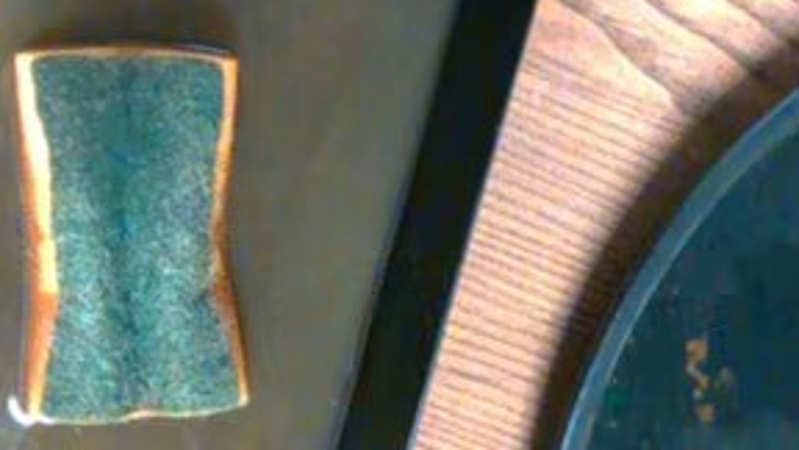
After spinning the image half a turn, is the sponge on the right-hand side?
Yes
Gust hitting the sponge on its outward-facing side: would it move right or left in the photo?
Right
